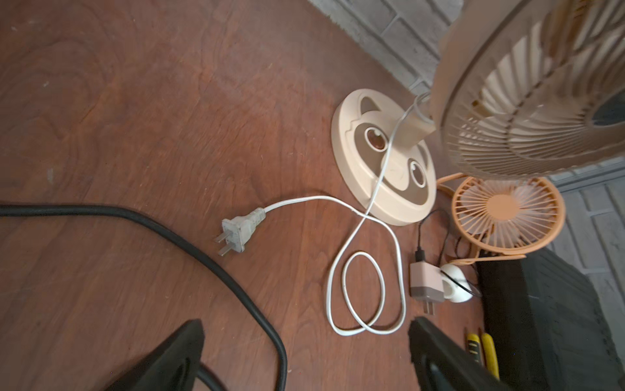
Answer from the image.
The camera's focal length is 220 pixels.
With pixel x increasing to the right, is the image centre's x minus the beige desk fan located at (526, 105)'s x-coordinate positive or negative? negative
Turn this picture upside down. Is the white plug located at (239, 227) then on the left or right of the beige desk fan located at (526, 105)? right
